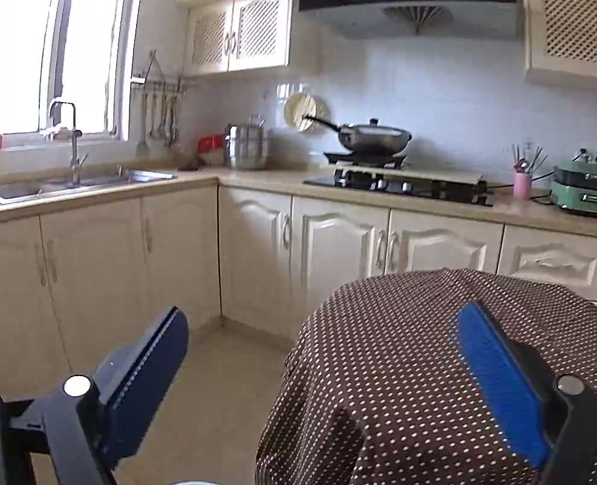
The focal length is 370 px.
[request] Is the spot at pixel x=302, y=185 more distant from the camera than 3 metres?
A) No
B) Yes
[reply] A
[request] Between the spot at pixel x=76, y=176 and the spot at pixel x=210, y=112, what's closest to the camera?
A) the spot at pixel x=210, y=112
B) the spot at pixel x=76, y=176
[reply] B
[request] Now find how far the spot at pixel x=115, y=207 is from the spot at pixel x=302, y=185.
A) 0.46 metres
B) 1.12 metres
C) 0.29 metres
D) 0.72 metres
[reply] D
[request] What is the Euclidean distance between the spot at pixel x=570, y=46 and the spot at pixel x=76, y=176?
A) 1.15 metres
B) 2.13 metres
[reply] B
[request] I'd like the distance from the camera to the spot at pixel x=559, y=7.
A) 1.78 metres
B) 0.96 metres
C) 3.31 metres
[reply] B
